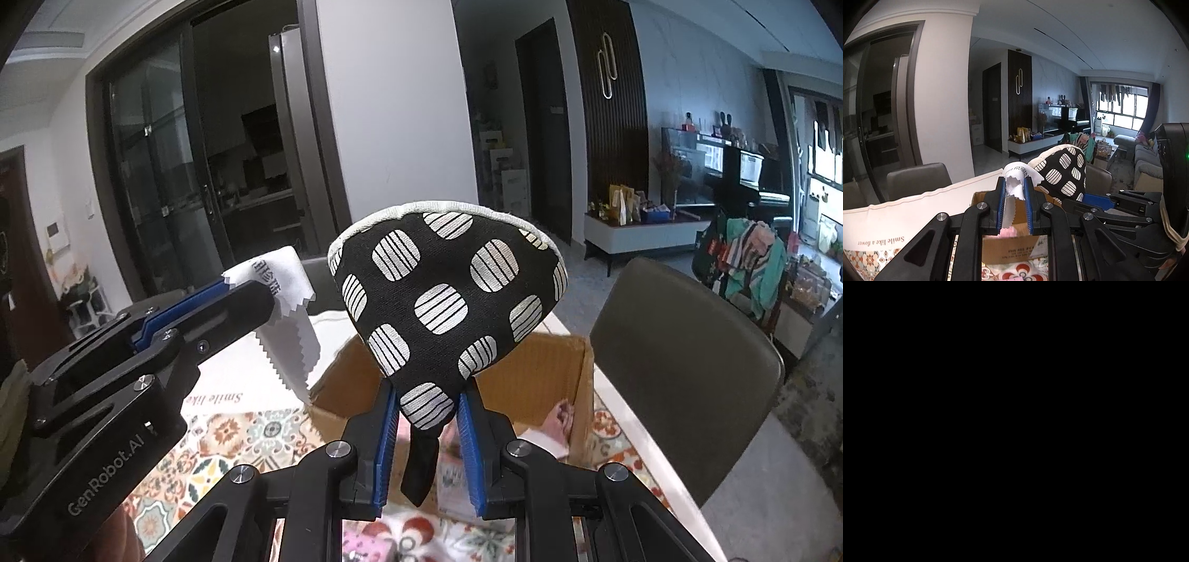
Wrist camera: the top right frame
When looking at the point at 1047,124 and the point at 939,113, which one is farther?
the point at 1047,124

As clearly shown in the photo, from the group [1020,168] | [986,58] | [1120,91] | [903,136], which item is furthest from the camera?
[1120,91]

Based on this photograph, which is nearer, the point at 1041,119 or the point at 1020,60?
the point at 1020,60

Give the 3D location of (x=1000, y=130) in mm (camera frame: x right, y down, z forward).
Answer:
(-303, -367, 2987)

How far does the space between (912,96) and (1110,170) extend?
10.563 ft

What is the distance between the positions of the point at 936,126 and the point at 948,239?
1367 mm

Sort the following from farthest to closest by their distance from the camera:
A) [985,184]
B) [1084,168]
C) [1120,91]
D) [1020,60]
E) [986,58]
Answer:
[1120,91], [986,58], [1020,60], [985,184], [1084,168]

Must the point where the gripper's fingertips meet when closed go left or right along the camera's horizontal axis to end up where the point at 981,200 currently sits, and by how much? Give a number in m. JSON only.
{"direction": "left", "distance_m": 0.085}

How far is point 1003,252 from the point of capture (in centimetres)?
21.2

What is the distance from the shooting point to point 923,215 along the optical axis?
0.372 metres

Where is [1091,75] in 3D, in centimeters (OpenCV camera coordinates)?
(262.6, -244.2, 351.8)

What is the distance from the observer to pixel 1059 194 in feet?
0.457

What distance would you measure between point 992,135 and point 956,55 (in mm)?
2398

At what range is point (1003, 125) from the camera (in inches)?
111.14

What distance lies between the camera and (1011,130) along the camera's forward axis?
2.777 metres

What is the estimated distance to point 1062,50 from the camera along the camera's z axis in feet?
8.094

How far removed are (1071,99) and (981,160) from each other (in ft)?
11.266

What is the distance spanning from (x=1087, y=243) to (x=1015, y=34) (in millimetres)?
2795

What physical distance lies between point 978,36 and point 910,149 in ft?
6.405

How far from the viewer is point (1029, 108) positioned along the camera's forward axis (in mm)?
2915

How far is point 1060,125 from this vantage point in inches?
145.60

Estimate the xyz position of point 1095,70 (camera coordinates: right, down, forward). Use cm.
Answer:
(274.0, -259.5, 330.9)

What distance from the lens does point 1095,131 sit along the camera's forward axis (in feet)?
16.297

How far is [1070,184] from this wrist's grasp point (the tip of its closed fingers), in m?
0.066

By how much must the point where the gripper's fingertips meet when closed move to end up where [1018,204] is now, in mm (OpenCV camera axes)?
(11, 127, 220)

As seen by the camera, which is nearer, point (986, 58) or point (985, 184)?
point (985, 184)

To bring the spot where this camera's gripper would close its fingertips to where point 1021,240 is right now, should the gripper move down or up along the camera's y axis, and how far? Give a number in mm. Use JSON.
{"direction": "down", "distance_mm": 138}
